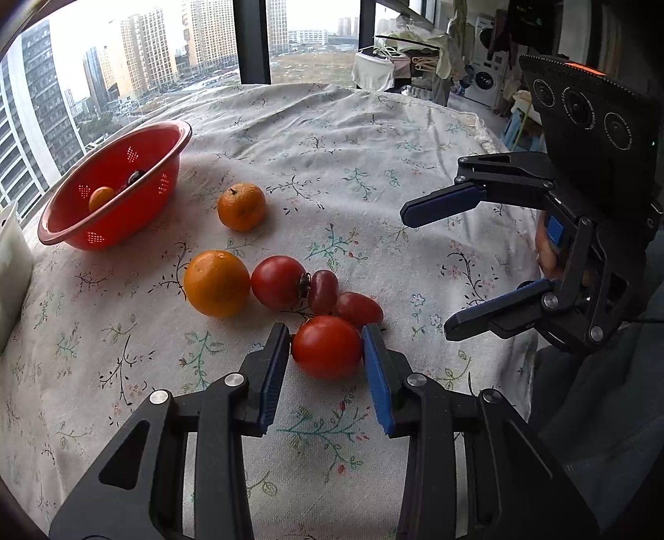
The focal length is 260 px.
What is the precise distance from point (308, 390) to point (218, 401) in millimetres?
65

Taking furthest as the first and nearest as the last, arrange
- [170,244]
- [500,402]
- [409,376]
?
[170,244]
[409,376]
[500,402]

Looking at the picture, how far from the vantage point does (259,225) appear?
193mm

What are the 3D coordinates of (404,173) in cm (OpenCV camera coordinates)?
(8.1, -9.5, 23.8)

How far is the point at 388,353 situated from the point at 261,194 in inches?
5.71

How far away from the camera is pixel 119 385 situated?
11.2cm

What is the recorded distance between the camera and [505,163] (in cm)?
13.7

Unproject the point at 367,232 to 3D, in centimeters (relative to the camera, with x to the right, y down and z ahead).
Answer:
(3.2, -2.5, 18.3)

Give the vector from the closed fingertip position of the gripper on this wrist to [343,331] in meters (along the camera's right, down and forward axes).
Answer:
(0.009, -0.006, -0.017)

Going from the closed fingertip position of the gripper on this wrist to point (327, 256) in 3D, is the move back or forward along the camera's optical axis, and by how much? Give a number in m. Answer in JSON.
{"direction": "forward", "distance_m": 0.047}

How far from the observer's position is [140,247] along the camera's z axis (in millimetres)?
183

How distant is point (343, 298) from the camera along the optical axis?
0.458ft

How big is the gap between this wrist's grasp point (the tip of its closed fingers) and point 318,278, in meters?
0.034

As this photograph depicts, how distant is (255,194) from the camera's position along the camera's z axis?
0.590ft

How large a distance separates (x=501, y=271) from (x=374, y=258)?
0.102 m

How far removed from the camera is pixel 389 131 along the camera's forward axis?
0.306 meters

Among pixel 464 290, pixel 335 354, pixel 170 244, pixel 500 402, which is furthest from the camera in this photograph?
pixel 170 244

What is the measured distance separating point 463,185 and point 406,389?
0.128 metres

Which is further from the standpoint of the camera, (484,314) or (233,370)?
(233,370)

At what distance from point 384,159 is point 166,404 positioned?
274 mm

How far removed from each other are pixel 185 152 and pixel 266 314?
26.4 centimetres

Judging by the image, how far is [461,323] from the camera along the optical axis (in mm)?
94

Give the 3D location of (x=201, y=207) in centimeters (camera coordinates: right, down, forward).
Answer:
(-11.3, -5.5, 21.3)

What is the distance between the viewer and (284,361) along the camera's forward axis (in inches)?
4.24

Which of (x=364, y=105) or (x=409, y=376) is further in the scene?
(x=364, y=105)

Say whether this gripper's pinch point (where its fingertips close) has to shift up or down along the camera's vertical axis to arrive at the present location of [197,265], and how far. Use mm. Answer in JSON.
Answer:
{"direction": "up", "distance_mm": 36}

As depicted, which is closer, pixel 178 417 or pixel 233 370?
pixel 178 417
